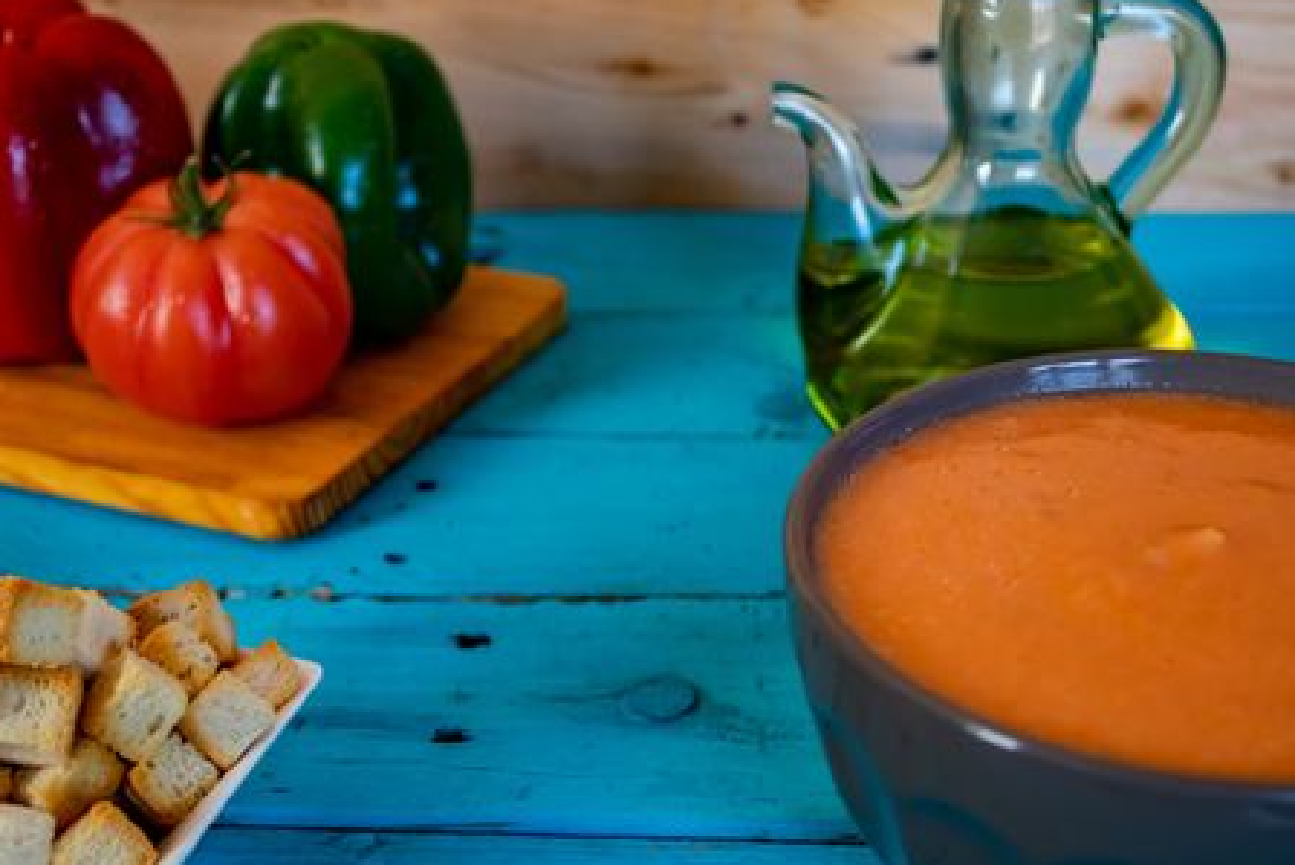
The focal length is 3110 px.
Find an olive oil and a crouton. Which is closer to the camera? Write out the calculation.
Olive oil: pixel (969, 302), depth ≈ 88.6 cm
Crouton: pixel (134, 707), depth ≈ 72.8 cm
Comparison: 72.8 < 88.6
Answer: crouton
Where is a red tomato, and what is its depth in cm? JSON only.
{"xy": [215, 299], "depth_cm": 89.8}
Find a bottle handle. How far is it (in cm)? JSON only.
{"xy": [1183, 94], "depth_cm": 91.6}
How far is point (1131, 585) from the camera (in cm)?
67.7
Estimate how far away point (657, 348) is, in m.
0.99
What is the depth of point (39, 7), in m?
0.98
